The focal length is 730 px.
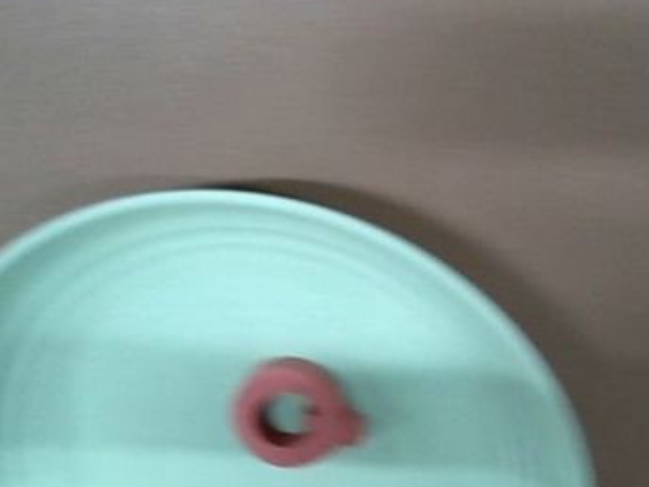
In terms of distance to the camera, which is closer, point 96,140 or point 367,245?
point 367,245

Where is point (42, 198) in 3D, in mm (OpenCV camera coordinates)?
(-79, -12, 217)

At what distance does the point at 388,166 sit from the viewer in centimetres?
19.8

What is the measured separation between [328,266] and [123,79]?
7.3 centimetres

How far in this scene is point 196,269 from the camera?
209 mm

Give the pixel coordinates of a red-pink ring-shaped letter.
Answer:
(294, 414)

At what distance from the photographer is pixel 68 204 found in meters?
0.22

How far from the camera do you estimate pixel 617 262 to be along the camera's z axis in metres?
0.20

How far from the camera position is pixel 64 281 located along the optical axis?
211mm

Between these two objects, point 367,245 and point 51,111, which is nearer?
point 367,245

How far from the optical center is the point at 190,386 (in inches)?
8.77

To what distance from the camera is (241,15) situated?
0.19 meters

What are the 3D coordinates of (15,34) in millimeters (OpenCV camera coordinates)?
(-80, -54, 205)

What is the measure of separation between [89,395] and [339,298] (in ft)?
0.28

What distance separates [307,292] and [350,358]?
0.02 metres

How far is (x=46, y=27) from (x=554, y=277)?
0.15 meters

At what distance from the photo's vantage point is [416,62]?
190 mm
